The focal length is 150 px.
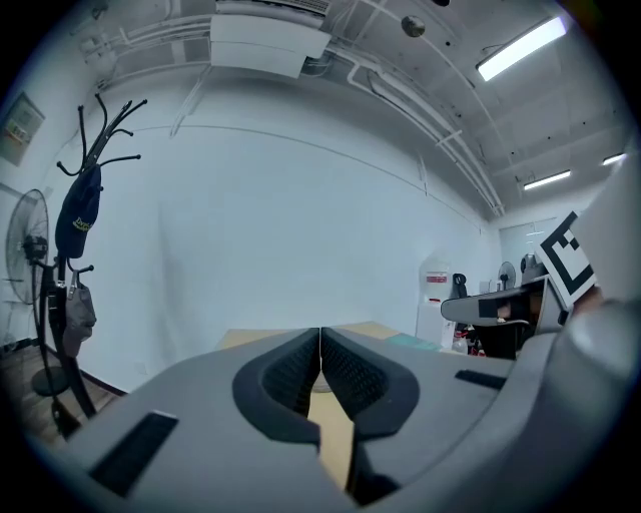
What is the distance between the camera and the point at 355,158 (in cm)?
129.6

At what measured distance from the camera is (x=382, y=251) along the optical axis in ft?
4.181

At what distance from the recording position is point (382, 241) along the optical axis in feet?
4.219

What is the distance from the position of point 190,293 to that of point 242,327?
1.264ft

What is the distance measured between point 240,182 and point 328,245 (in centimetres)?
75.3

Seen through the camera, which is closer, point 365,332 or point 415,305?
point 365,332

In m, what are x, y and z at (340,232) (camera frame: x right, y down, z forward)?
(0.137, -0.162, 1.141)

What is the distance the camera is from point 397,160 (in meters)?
1.545

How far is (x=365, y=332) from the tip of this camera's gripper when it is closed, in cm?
96.2

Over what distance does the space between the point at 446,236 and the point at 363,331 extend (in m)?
1.833

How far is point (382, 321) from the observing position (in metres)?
1.207

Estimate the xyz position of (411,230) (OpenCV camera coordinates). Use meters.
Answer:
(0.936, -0.245, 1.461)

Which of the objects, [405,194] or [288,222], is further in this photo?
[405,194]

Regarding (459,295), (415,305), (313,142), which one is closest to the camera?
(313,142)

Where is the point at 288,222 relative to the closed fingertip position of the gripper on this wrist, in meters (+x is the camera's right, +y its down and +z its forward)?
(-0.230, -0.266, 0.898)

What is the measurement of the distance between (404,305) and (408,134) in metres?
2.416

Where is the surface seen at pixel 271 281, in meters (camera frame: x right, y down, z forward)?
(-0.315, 0.169, 0.931)

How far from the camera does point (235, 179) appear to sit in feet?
2.960

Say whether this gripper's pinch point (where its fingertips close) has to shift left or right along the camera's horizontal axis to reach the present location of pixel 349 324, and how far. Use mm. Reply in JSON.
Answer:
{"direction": "right", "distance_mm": 196}

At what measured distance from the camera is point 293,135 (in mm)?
1090

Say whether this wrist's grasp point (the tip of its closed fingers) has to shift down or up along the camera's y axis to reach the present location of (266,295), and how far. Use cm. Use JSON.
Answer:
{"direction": "down", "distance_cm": 20.3}

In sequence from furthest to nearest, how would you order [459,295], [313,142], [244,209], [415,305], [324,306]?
[459,295] > [415,305] > [313,142] > [324,306] > [244,209]

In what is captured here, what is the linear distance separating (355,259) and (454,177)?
9.772 feet

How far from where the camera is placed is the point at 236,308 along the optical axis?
2.754ft

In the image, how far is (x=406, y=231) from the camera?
1.427m

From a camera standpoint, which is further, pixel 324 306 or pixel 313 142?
pixel 313 142

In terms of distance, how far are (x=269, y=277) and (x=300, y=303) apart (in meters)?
0.266
